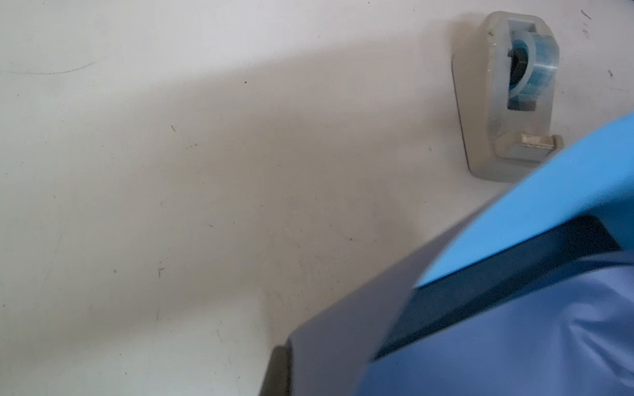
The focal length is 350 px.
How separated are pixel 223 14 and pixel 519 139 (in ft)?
0.835

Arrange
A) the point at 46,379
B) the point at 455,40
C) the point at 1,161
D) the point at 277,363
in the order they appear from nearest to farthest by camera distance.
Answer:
the point at 277,363 < the point at 46,379 < the point at 1,161 < the point at 455,40

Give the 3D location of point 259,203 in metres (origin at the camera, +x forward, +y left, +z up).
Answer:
(0.247, 0.042, -0.003)

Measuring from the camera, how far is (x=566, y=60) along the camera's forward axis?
32.9 centimetres

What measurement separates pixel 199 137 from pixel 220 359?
14.5 cm

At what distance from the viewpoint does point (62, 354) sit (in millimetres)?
204

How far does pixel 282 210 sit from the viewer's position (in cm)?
24.8

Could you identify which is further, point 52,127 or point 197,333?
point 52,127

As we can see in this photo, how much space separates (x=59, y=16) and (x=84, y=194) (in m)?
0.157

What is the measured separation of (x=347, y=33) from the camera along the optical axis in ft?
0.998

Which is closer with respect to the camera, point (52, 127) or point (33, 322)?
point (33, 322)

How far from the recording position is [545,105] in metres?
0.265

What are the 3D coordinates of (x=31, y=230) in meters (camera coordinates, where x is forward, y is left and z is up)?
(0.220, 0.190, -0.020)

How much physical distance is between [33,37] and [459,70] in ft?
1.171

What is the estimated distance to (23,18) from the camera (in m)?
0.266

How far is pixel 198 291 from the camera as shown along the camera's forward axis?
224 millimetres

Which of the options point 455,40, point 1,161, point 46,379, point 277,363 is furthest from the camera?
point 455,40

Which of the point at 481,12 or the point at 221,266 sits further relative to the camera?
the point at 481,12

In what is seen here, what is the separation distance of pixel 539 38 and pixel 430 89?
0.266 ft

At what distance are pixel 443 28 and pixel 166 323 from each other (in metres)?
0.326

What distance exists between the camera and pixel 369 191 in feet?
0.858

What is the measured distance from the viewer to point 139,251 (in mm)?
226

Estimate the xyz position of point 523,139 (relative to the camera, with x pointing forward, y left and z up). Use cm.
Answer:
(24.3, -14.1, 3.9)
